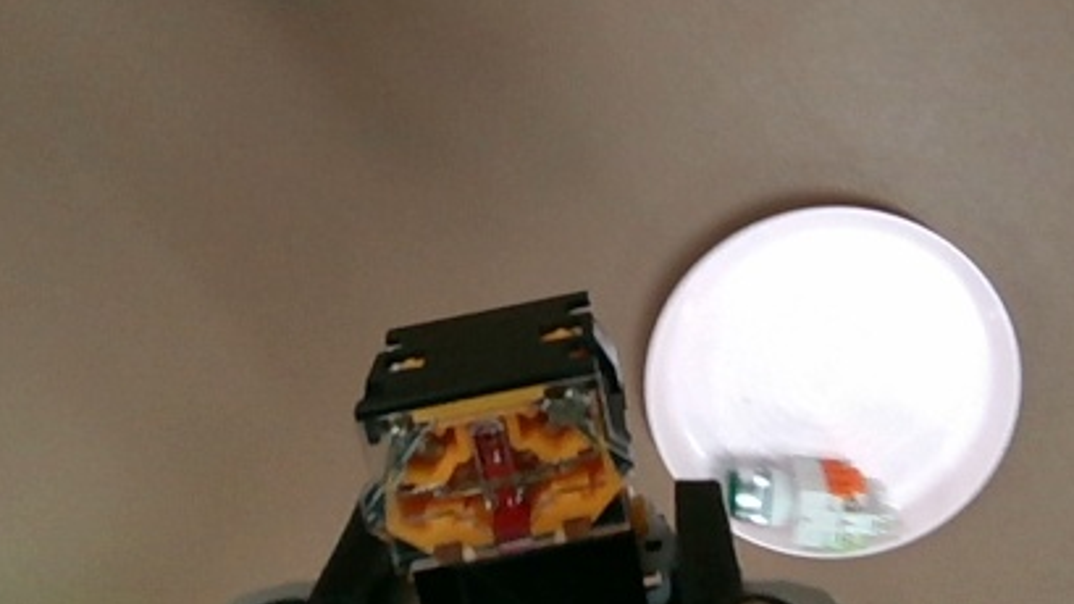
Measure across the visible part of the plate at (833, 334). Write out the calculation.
Actual size ≈ 18.7 cm
Opposite edges: (673, 293), (1007, 447)
Apparent size = sqrt((1007 - 673)^2 + (447 - 293)^2) = 368 px
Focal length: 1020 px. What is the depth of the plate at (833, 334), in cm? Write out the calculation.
Depth = focal length * actual size / apparent size = 1020 * 18.7 / 368 = 51.8 cm
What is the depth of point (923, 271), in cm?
50.7
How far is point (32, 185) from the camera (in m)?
0.520
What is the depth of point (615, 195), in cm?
51.1
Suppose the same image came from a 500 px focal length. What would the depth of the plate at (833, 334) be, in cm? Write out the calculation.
Depth = focal length * actual size / apparent size = 500 * 18.7 / 368 = 25.4 cm
